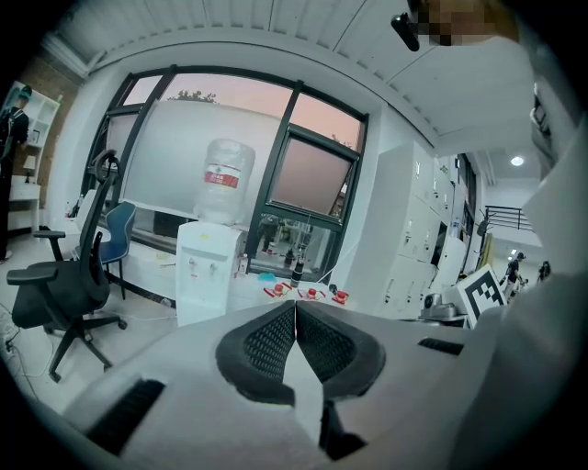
[request] How far do you reckon the big bottle located at (224, 181) is from pixel (376, 312), in m?
[reply] 1.28 m
[request] Which is the more distant of the big bottle located at (224, 181) and pixel (265, 158)?
[reply] pixel (265, 158)
[request] distance camera pixel (315, 161)
[m]
[reply] 1.39 m
[request] For this image, determine the depth of pixel (331, 146). [m]
[reply] 1.31 m
